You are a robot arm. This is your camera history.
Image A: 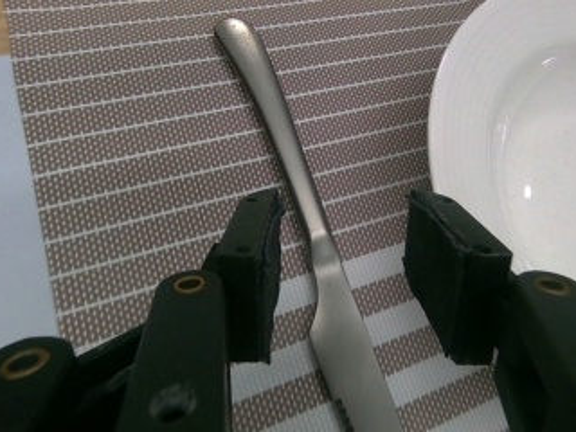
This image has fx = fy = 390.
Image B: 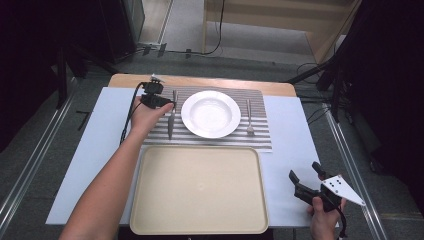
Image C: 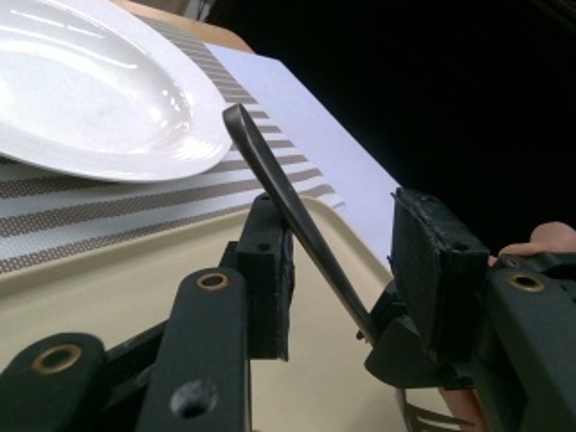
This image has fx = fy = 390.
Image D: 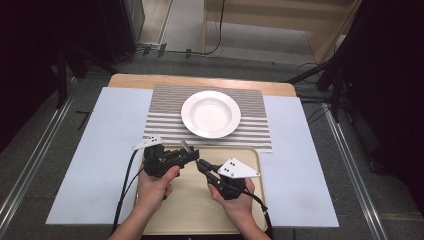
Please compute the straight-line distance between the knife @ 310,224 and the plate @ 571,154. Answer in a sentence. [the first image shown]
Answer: My estimate is 136 mm.
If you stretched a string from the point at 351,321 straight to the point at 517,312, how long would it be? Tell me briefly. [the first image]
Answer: 86 mm
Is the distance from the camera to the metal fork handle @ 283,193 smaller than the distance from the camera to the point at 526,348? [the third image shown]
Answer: No
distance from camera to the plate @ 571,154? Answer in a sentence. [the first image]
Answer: It's about 183 mm away.
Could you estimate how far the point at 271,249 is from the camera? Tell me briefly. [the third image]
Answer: Depth: 79 mm.
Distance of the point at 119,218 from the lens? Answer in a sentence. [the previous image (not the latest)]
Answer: I'd estimate 221 mm.
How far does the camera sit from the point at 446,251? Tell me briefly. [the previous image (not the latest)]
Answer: 72 mm or so.
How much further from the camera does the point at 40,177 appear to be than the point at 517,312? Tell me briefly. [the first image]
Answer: Looks like 80 mm.
